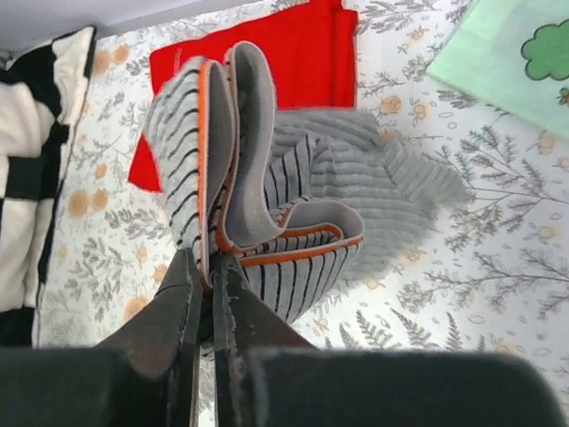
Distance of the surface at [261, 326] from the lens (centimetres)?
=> 8.7
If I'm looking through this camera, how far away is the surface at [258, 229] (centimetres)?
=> 14.8
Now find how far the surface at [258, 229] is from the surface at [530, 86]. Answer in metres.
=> 0.343
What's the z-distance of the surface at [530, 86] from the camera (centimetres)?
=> 40.8
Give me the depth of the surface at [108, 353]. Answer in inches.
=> 1.3
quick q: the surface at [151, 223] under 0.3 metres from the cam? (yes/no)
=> No
